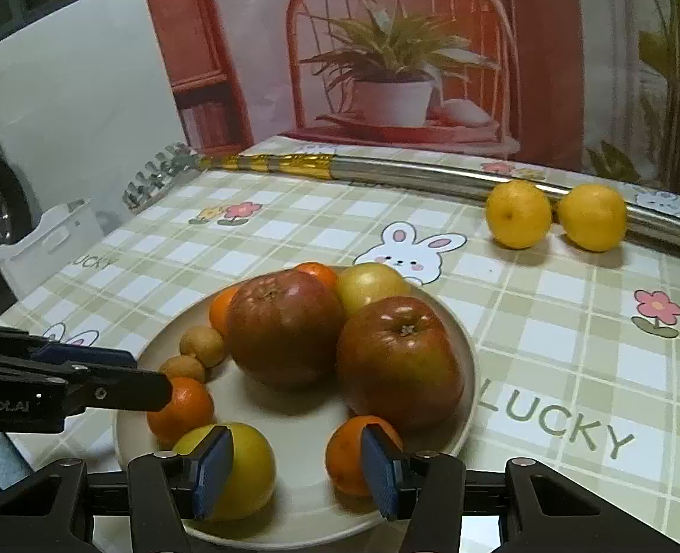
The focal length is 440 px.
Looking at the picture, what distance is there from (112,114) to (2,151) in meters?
0.455

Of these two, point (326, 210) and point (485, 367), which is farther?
point (326, 210)

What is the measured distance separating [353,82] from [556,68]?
36.2cm

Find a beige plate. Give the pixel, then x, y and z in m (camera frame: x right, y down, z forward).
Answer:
(300, 432), at (-0.020, 0.081, 0.220)

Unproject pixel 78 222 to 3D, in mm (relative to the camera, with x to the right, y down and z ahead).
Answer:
(-770, -183, 1150)

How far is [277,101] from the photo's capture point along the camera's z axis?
85.4cm

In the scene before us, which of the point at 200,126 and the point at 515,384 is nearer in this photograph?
the point at 515,384

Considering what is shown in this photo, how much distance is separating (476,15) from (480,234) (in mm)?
456

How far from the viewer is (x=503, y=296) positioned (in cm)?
30.1

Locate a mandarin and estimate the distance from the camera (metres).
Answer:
(346, 459), 0.167 metres

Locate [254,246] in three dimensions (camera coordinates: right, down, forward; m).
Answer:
(-0.079, -0.028, 0.404)

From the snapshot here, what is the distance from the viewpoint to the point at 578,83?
23.01 inches

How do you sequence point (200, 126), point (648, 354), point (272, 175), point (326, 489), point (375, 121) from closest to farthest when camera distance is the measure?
point (326, 489)
point (648, 354)
point (272, 175)
point (375, 121)
point (200, 126)

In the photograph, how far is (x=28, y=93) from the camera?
45.20 inches

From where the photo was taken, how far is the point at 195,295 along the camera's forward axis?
0.350m

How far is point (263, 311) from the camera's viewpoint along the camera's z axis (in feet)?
0.726

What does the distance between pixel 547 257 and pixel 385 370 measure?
218 millimetres

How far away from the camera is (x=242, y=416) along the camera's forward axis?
0.234 metres

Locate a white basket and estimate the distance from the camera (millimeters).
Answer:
[49, 240], 1060 millimeters

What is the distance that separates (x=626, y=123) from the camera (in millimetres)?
577

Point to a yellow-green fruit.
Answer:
[236,468]
